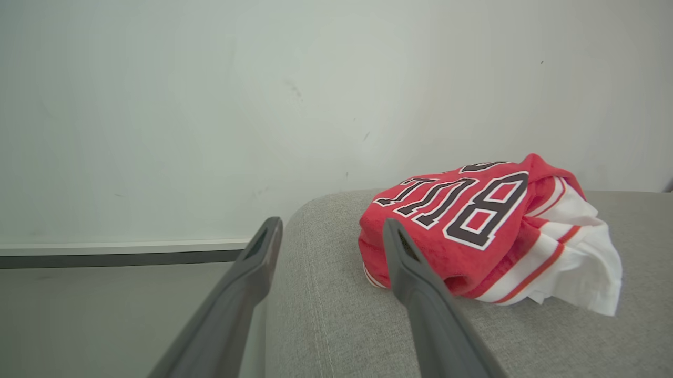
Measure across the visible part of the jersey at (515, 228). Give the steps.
Actual size ≈ 14.6 cm
Endpoints: (363, 214), (609, 238)
Size in pixels = √((609 - 363)² + (238 - 214)²) = 247 px
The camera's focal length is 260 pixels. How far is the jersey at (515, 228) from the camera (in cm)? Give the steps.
Distance from the camera = focal length × actual size / size in pixels = 260 × 14.6 / 247 = 15.4 cm
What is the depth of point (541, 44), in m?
0.493
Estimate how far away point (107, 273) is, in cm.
56.2
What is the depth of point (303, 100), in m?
0.480
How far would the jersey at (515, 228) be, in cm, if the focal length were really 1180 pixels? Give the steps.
Distance from the camera = focal length × actual size / size in pixels = 1180 × 14.6 / 247 = 69.7 cm
